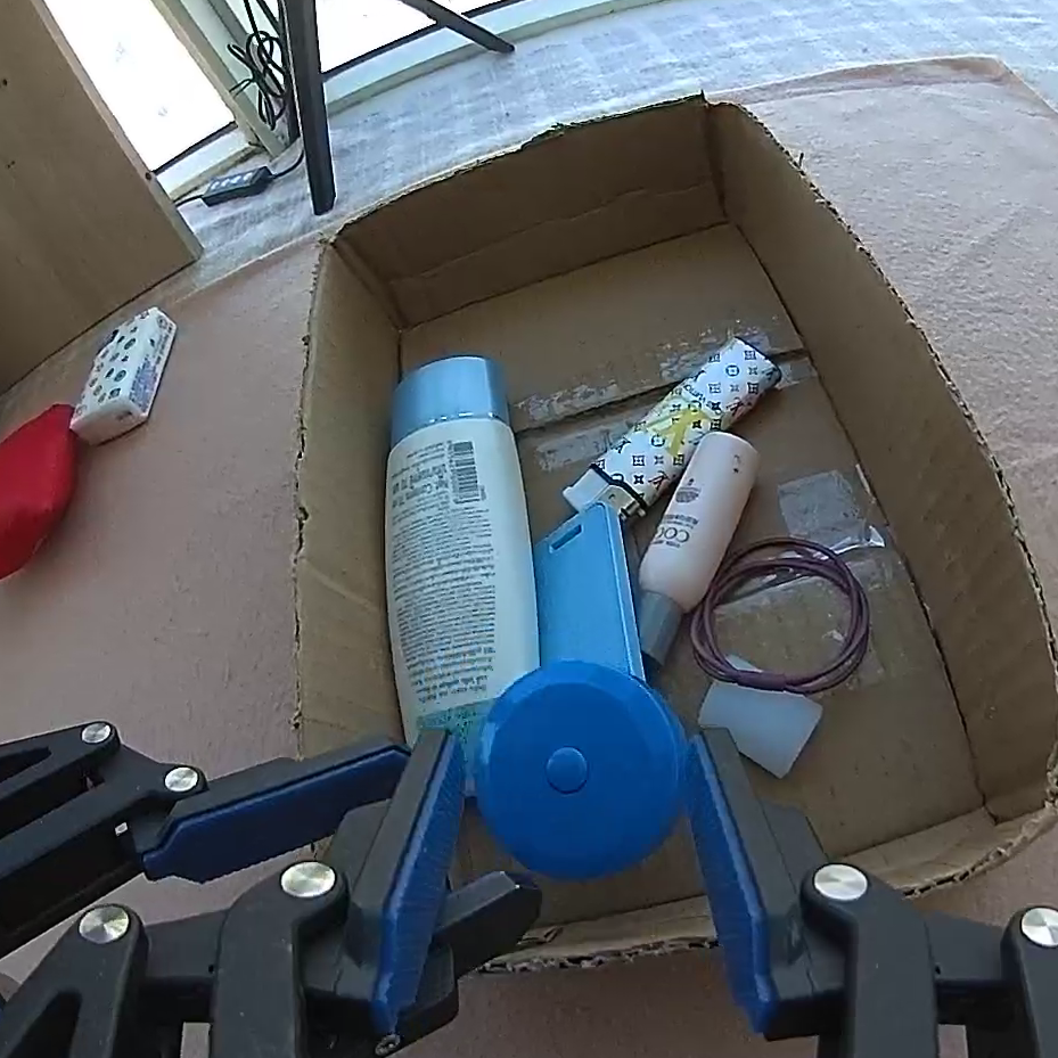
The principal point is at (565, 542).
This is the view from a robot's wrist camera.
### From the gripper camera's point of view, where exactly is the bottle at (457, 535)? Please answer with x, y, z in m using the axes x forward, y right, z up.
[0.204, -0.034, 0.011]

